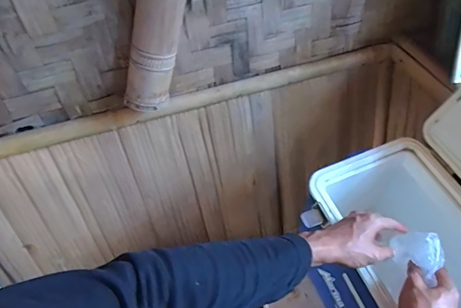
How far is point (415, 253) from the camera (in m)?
0.511
